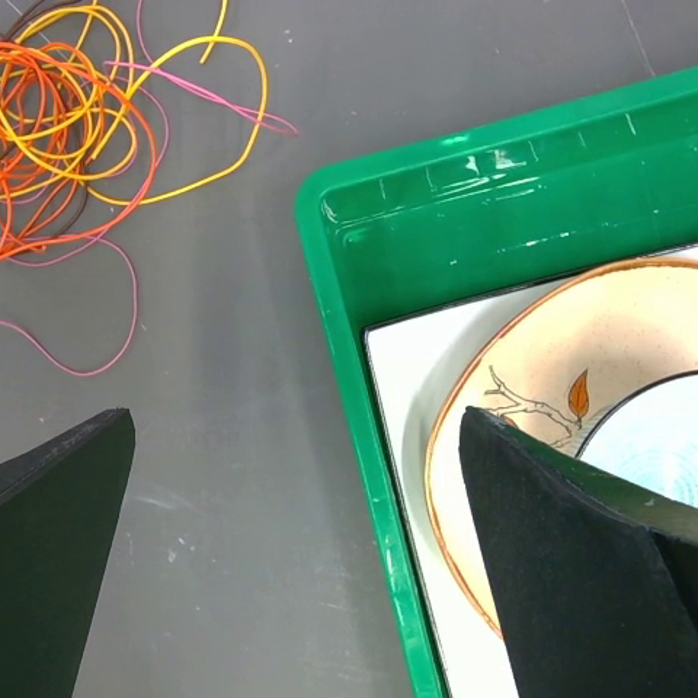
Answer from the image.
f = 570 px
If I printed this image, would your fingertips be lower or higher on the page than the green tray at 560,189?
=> In the image, the fingertips appear lower than the green tray at 560,189.
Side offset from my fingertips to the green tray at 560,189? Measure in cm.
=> Maybe 13.7 cm to the right.
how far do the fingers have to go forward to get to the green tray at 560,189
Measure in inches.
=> Approx. 6.7 in.
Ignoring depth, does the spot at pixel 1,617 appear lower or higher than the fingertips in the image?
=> In the image, the spot at pixel 1,617 appears lower than the fingertips.
